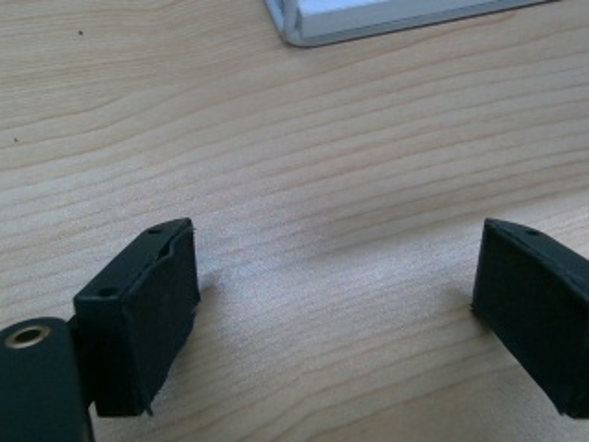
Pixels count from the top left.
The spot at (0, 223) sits 11.6 cm from the camera.
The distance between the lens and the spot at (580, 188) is 12.1 cm.
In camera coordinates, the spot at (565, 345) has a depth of 6.6 cm.
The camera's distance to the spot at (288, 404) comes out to 9.2 cm.
